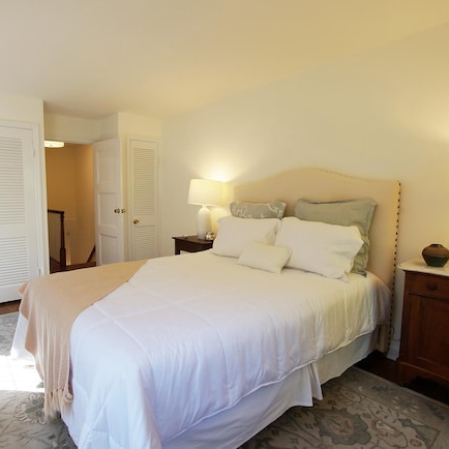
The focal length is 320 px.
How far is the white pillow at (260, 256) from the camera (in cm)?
240.4
